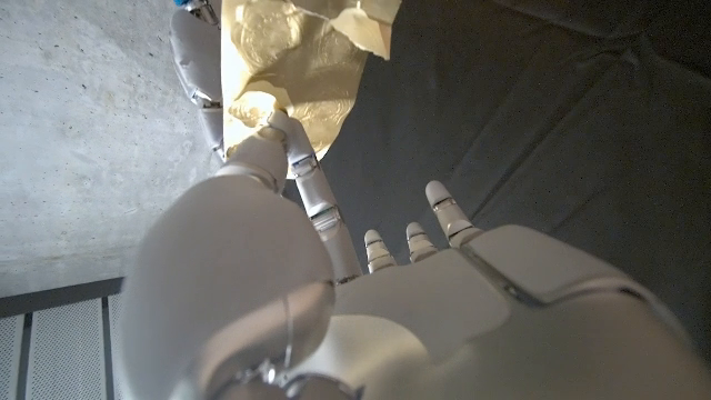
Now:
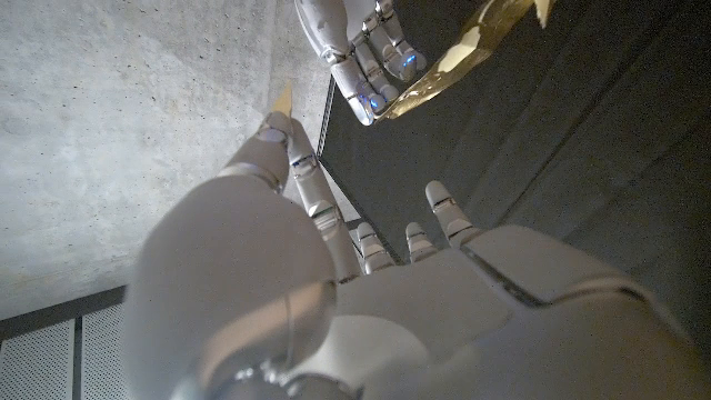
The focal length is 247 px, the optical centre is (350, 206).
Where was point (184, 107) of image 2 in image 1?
[123, 102]
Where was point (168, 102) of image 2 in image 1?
[102, 94]
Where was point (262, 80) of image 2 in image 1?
hidden
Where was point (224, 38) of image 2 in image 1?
hidden
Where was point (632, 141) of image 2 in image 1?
[537, 208]
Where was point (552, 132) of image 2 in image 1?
[478, 189]
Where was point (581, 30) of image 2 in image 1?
[503, 106]
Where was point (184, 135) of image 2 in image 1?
[119, 131]
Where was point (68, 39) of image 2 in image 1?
out of view
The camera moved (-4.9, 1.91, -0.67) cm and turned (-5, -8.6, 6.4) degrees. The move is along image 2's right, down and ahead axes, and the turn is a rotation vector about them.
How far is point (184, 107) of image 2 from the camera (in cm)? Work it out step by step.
In image 1: (123, 102)
Lens distortion: small, but non-square pixels can throw off triangulation
Depth: about 84.8 cm
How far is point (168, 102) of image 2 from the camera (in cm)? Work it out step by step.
In image 1: (102, 94)
Lens distortion: small, but non-square pixels can throw off triangulation
Depth: about 81.3 cm
